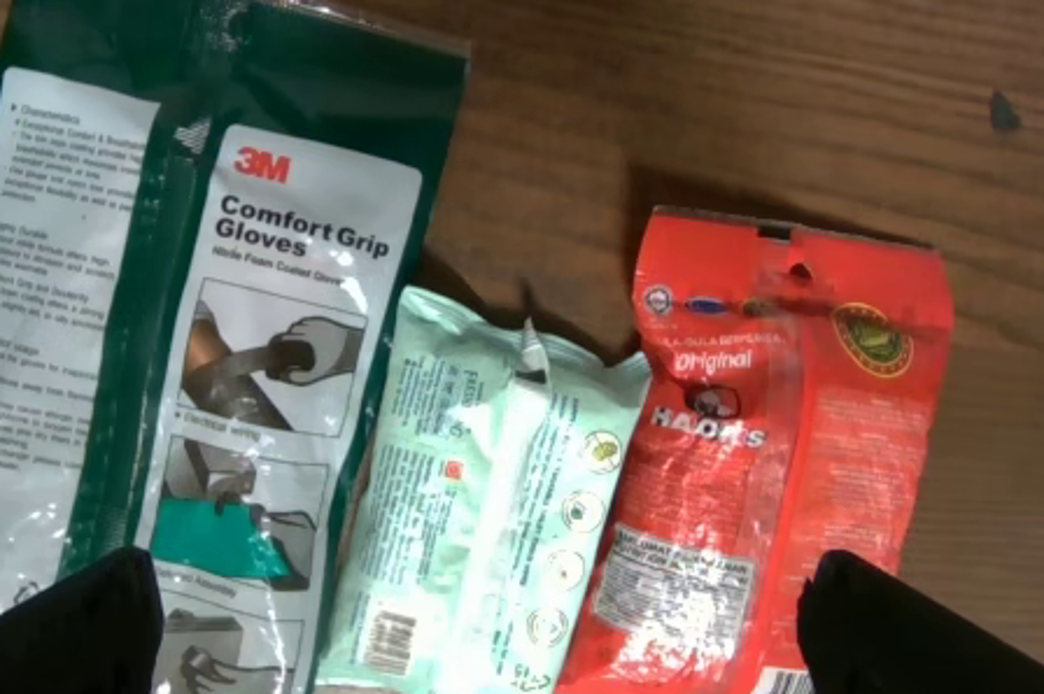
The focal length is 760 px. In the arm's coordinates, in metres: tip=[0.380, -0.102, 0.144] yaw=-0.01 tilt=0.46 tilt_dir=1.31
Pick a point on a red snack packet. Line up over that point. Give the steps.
Red snack packet: pixel (793, 315)
Spot straight below the gripper: (419, 434)
Offset right in the image: about 0.114 m
Offset up in the image: about 0.036 m
Image right, in the arm's axes = (cos(yaw), sin(yaw)) = (cos(-0.01), sin(-0.01)) = (1.000, -0.010)
Image up, in the arm's axes = (-sin(yaw), cos(yaw)) = (0.010, 1.000)
Move = offset right * image right + offset up * image up = 0.114 * (1.000, -0.010) + 0.036 * (0.010, 1.000) = (0.114, 0.035) m
Goal = tip + move = (0.380, -0.102) + (0.114, 0.035) = (0.494, -0.067) m
Length of the move = sqrt(0.114^2 + 0.035^2) = 0.119 m
Lined up before moving (within 0.02 m)? 0.119 >= 0.02, so no
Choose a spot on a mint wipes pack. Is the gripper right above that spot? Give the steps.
Mint wipes pack: pixel (509, 413)
Spot straight below the gripper: (419, 434)
Offset right in the image: about 0.026 m
Offset up in the image: about 0.006 m
Image right, in the arm's axes = (cos(yaw), sin(yaw)) = (cos(-0.01), sin(-0.01)) = (1.000, -0.010)
Image up, in the arm's axes = (-sin(yaw), cos(yaw)) = (0.010, 1.000)
Move = offset right * image right + offset up * image up = 0.026 * (1.000, -0.010) + 0.006 * (0.010, 1.000) = (0.026, 0.006) m
Goal = tip + move = (0.380, -0.102) + (0.026, 0.006) = (0.406, -0.096) m
Length of the move = sqrt(0.026^2 + 0.006^2) = 0.027 m
Lined up (within 0.02 m)? 0.027 >= 0.02, so no
